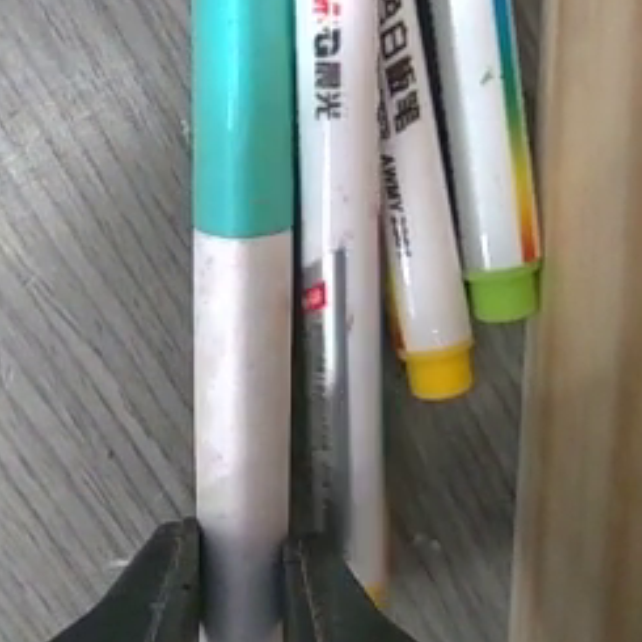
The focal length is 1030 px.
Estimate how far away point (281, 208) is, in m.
0.127
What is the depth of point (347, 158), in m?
0.125
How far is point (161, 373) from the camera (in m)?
0.150
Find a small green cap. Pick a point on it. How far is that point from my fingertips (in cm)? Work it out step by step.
Where the fingertips would meet: pixel (240, 549), depth ≈ 14.9 cm
Small green cap: pixel (245, 9), depth ≈ 11.8 cm
Ahead = object depth − fingertip depth = 11.8 − 14.9 = -3.1 cm
Right of the fingertips ≈ 0.1 cm
Down from the fingertips ≈ -6.6 cm
Straight-line distance = √(ahead² + right² + down²) = √((-3.1)² + 0.1² + (-6.6)²) = 7.3 cm
